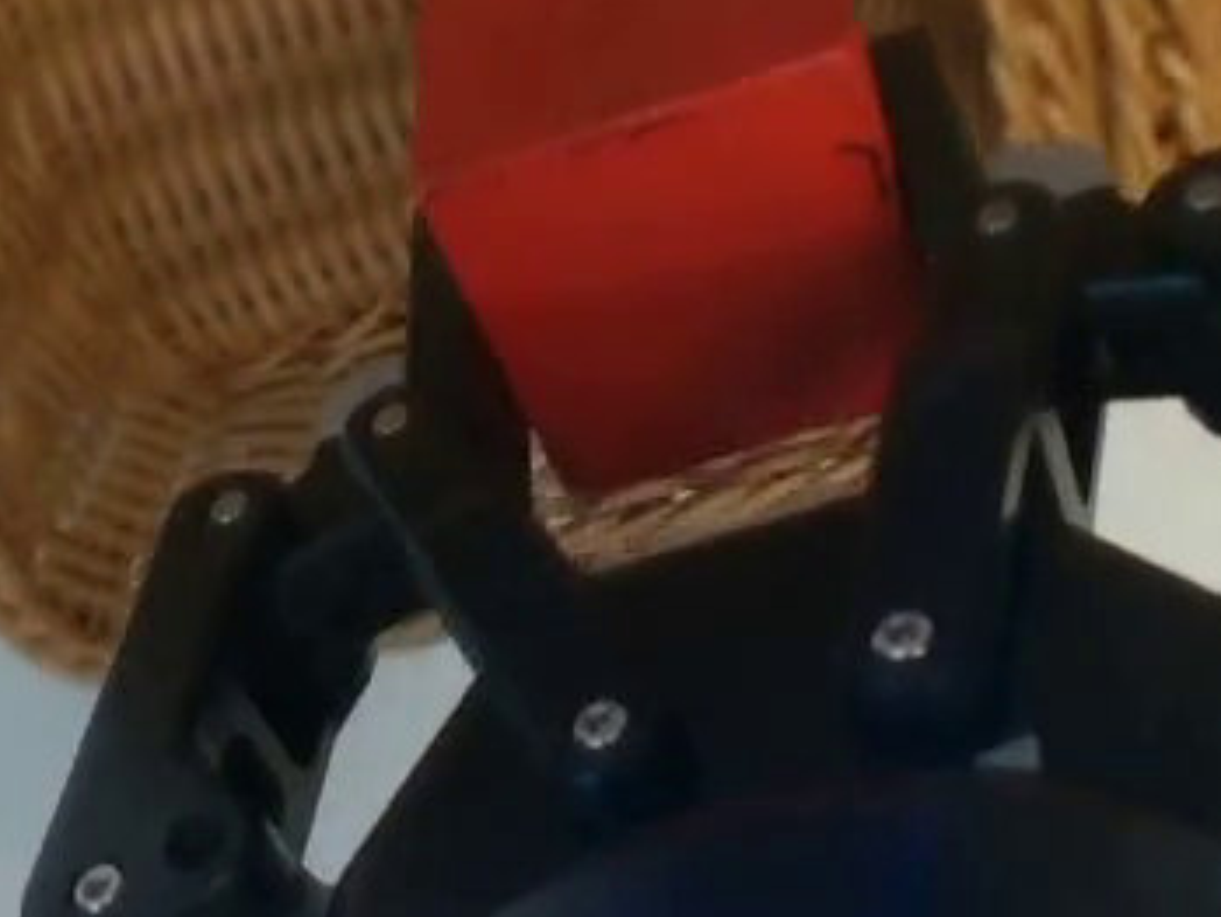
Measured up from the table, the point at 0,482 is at 5.1 cm.
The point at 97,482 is 3.8 cm above the table.
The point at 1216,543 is 0.0 cm above the table.
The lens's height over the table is 33.6 cm.
